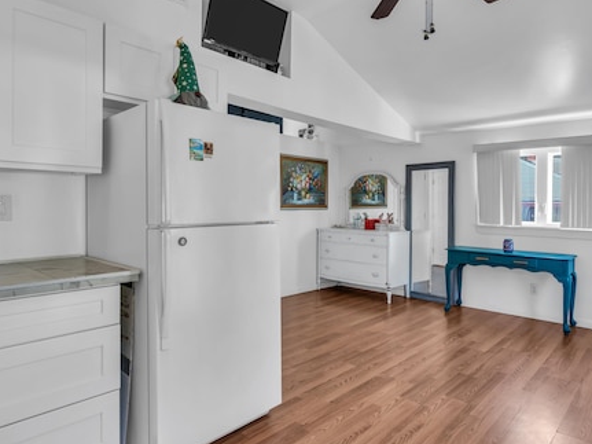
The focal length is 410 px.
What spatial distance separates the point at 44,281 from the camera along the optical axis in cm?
161

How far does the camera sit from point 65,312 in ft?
5.54

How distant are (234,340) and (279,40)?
2346 millimetres

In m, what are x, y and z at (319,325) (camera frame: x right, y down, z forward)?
(0.24, 1.04, 4.17)

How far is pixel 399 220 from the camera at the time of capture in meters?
5.53

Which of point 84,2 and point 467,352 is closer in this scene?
point 84,2

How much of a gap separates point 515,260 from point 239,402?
3213 mm

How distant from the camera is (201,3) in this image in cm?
266

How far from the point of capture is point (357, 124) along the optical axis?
410 centimetres

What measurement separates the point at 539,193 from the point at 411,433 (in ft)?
10.7

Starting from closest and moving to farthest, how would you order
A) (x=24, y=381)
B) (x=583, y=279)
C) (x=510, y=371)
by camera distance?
(x=24, y=381)
(x=510, y=371)
(x=583, y=279)

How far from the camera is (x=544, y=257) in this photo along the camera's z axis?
12.9 ft

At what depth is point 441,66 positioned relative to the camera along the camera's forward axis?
3667 millimetres

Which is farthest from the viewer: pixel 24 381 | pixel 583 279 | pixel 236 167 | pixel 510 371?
pixel 583 279

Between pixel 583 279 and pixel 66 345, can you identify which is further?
pixel 583 279

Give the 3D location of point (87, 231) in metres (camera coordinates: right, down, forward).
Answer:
(-1.16, 0.05, 2.30)

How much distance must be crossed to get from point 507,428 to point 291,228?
144 inches

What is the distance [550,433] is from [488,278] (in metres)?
2.66

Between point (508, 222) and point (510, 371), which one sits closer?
point (510, 371)

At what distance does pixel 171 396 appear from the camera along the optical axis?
1878 mm

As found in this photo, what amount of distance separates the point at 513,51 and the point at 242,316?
9.80ft

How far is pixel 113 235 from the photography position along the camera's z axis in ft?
6.82

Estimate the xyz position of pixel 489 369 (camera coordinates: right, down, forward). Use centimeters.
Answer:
(145, 109, 304)
